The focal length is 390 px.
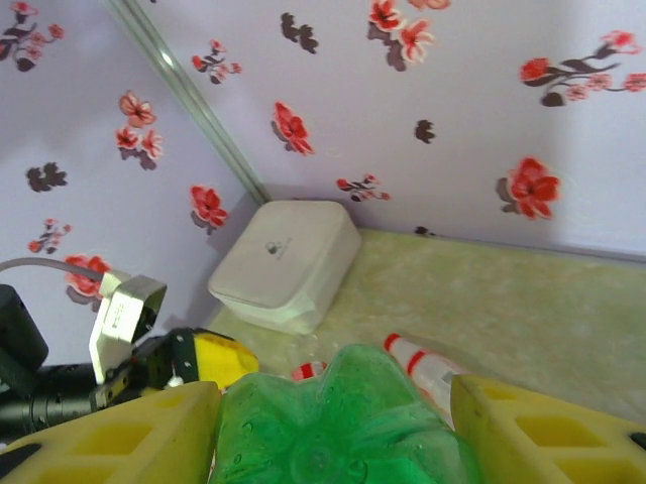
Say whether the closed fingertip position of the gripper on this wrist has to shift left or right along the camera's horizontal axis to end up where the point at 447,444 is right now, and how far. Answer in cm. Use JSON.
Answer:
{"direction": "right", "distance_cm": 2.2}

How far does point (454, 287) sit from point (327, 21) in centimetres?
44.4

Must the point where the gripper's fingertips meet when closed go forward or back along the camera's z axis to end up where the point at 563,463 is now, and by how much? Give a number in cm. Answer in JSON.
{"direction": "back", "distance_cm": 3.6}

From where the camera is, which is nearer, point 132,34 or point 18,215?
point 18,215

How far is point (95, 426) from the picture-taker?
7.0cm

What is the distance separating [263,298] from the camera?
0.683m

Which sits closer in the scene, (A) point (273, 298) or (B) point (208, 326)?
(A) point (273, 298)

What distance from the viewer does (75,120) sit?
661 millimetres

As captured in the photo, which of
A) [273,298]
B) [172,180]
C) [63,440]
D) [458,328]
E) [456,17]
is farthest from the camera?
[172,180]

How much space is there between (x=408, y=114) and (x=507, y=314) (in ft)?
1.079

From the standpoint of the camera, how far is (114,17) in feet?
2.240

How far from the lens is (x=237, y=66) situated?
2.241 ft

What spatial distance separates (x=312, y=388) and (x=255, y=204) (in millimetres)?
916

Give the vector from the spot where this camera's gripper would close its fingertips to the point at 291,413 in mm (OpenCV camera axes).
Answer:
(-9, 0, -10)

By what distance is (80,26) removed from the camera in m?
0.645

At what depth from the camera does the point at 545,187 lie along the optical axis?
1.808 ft

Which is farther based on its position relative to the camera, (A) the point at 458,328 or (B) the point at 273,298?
(B) the point at 273,298

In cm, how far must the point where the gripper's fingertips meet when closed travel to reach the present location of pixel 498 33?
47.5

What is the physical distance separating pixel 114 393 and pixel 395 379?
0.267 metres

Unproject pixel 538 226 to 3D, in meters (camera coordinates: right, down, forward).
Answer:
(0.332, -0.026, 0.609)

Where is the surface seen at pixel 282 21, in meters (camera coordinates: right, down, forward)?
(-0.064, -0.322, 0.568)

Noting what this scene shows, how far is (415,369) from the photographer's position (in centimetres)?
53.7

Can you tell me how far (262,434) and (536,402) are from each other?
0.054 metres

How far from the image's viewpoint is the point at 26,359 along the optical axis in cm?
28.2

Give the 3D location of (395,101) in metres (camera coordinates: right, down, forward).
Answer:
(0.101, -0.207, 0.573)

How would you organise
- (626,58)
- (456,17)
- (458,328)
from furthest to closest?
1. (458,328)
2. (456,17)
3. (626,58)

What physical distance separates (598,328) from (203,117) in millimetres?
785
